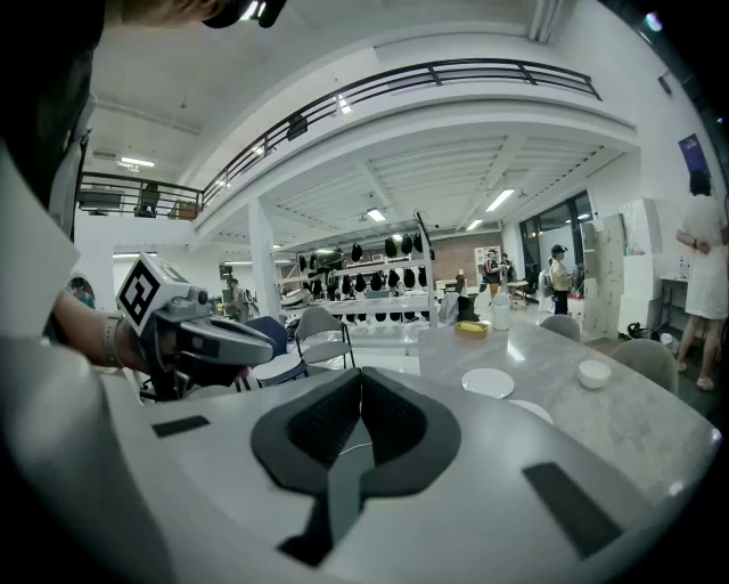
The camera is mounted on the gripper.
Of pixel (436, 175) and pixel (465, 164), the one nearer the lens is pixel (465, 164).
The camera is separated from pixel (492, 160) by 2.0 m.
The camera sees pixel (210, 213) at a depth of 2.7 m.
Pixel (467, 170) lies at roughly 2.4 m from the camera.
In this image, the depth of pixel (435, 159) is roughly 2.1 m.
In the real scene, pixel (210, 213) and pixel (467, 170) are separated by 5.0 m, point to point.
